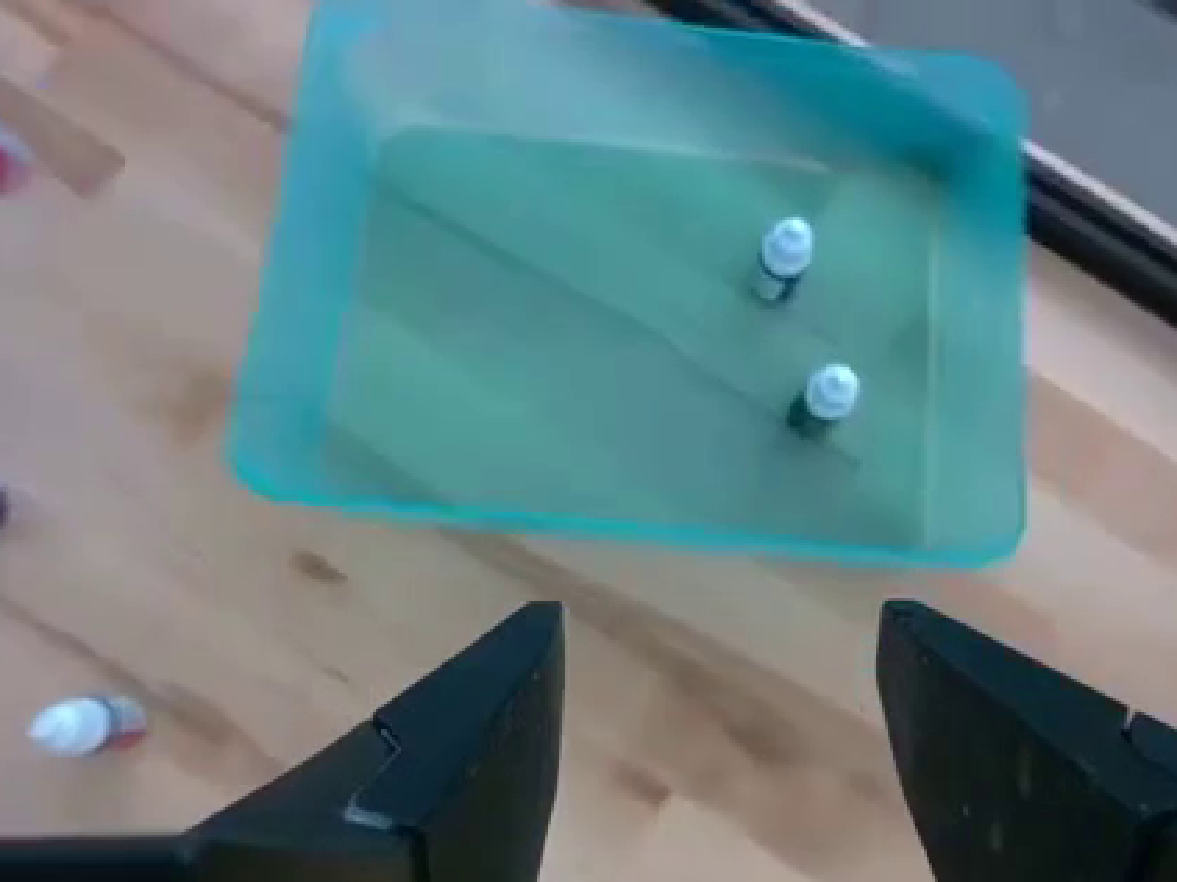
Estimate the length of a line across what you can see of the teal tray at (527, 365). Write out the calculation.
True size ≈ 25.6 cm
Edges: (273, 237), (1019, 325)
Apparent size = sqrt((1019 - 273)^2 + (325 - 237)^2) = 751 px
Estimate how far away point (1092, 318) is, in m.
0.382
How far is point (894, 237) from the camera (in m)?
0.383
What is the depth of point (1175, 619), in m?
0.358
